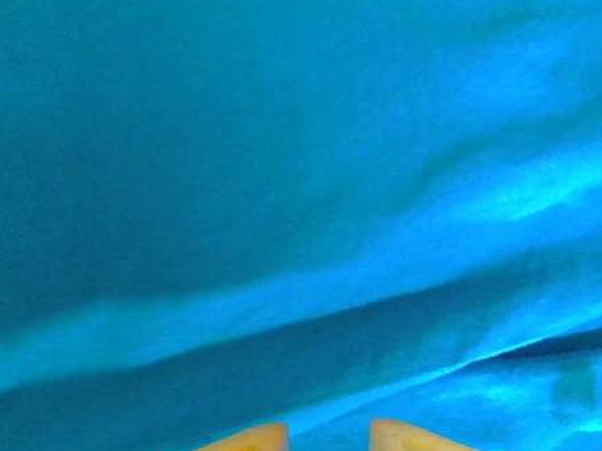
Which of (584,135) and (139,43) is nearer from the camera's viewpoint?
(139,43)

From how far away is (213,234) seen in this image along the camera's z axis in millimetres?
128

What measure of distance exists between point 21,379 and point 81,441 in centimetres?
2.2

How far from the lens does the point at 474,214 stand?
142 millimetres

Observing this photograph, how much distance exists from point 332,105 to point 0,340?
0.099 m

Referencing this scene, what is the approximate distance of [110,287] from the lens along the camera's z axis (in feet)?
0.418

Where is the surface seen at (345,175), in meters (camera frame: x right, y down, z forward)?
(0.011, -0.013, 0.131)

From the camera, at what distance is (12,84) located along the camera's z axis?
0.112 m

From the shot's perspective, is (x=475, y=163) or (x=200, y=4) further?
(x=475, y=163)

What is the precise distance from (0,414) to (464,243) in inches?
5.18

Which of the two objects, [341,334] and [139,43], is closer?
[139,43]

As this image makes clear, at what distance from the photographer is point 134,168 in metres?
0.121

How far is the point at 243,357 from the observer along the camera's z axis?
13.8cm

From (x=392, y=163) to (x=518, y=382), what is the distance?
0.080m

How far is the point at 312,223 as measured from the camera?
13.2 centimetres

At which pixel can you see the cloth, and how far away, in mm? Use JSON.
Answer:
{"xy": [291, 142], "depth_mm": 126}

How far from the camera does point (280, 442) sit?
0.260 feet

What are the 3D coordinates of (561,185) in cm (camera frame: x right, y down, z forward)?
(7.4, -1.1, 14.3)
